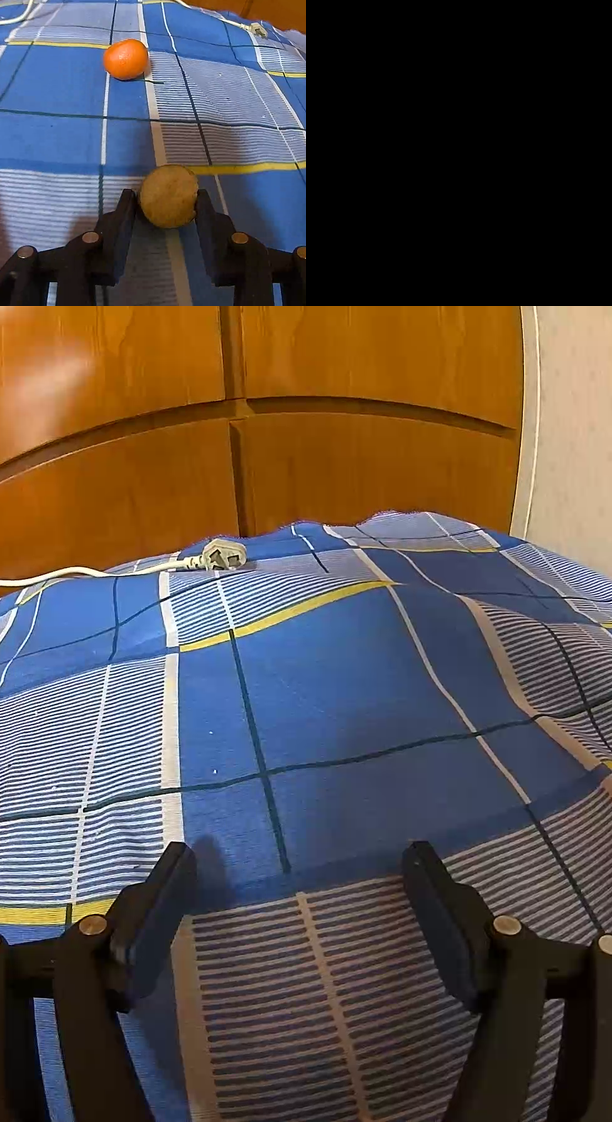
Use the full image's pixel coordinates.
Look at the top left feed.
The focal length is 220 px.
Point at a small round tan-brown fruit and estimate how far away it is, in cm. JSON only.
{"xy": [168, 196], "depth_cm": 10.7}
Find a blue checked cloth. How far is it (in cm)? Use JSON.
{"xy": [50, 89], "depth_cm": 17.1}
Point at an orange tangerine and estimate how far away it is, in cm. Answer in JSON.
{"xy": [125, 59], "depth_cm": 17.6}
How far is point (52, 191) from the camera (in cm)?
11.9
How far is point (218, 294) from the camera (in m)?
0.099
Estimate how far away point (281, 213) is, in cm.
14.4
